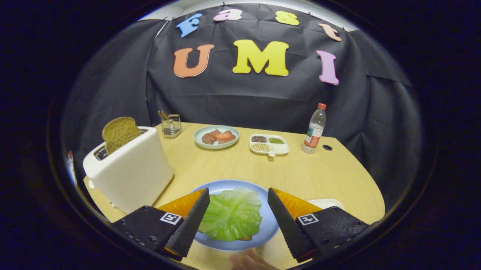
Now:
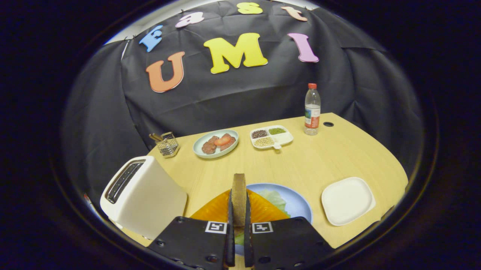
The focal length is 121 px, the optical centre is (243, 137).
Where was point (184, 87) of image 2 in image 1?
[203, 78]
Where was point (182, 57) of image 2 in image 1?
[210, 50]
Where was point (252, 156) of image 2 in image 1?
[245, 157]
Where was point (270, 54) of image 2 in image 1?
[292, 67]
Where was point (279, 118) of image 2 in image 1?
[282, 130]
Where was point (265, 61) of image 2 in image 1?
[286, 73]
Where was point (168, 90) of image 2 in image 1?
[187, 77]
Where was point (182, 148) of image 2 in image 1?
[184, 132]
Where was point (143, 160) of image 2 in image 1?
[145, 130]
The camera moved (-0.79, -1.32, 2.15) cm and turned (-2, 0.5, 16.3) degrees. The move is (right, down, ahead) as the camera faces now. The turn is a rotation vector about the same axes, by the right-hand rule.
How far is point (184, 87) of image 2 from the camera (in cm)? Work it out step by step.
Match in image 1: (203, 78)
Lens distortion: too large to triangulate
Depth ~ 63.1 cm
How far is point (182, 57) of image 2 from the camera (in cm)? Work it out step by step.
Match in image 1: (210, 50)
Lens distortion: too large to triangulate
Depth ~ 53.3 cm
